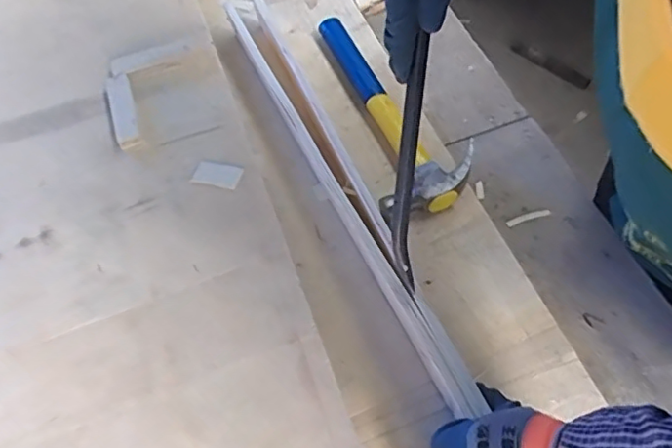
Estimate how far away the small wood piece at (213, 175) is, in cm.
62.7
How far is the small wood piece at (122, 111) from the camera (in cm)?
67.5
